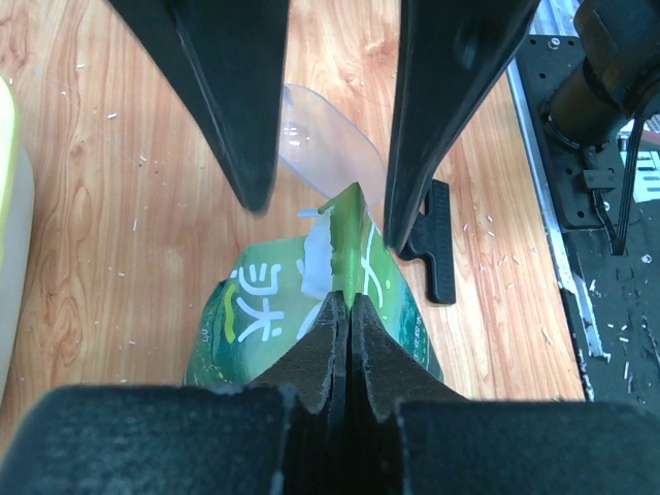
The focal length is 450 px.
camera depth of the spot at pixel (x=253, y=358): 0.167 meters.
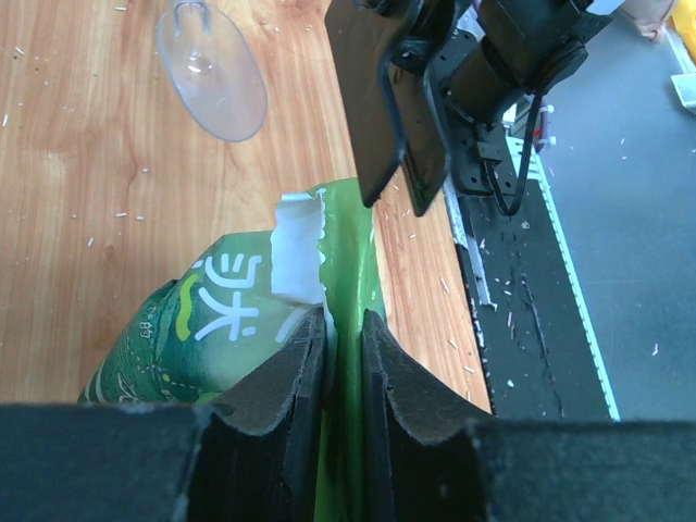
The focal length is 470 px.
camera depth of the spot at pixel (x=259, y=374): 0.093 meters.
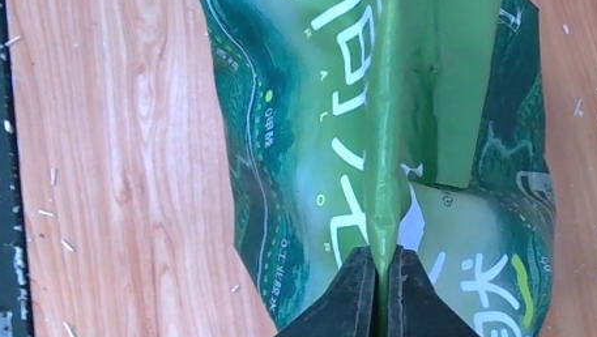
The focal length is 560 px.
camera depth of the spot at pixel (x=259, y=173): 0.212 meters.
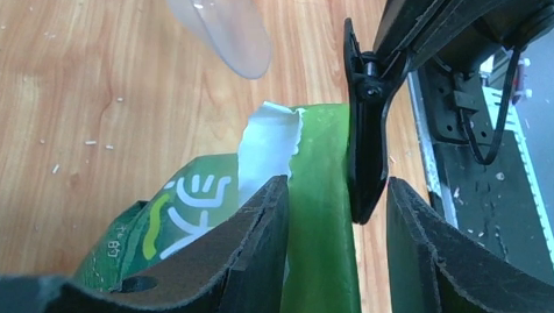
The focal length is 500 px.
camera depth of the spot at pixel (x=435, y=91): 0.449 meters.
